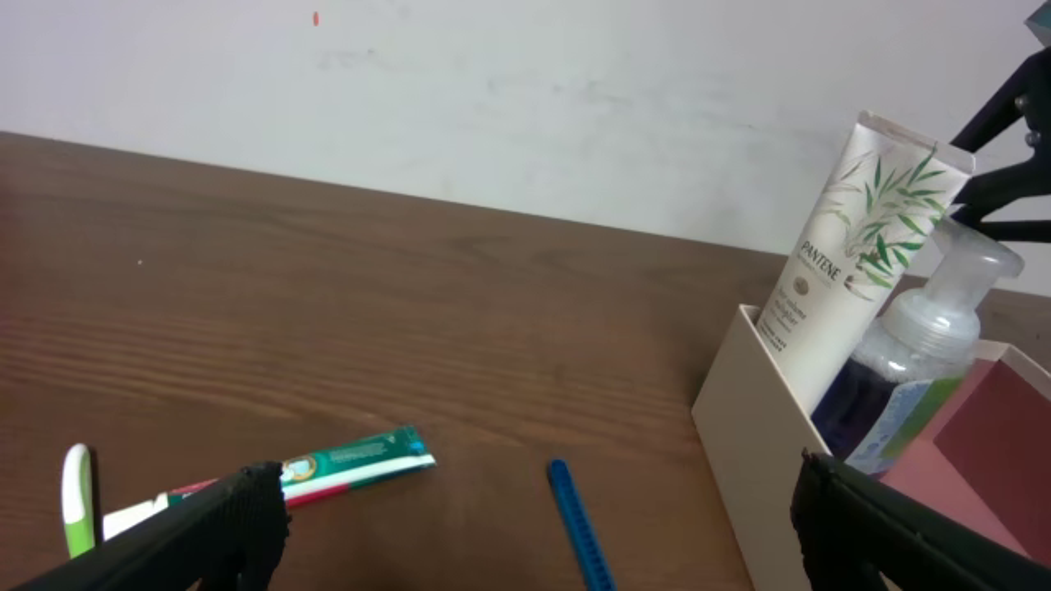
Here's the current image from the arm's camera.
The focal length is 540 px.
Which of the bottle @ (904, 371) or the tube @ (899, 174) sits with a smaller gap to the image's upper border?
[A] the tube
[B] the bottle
A
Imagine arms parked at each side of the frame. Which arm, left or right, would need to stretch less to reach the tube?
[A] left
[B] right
B
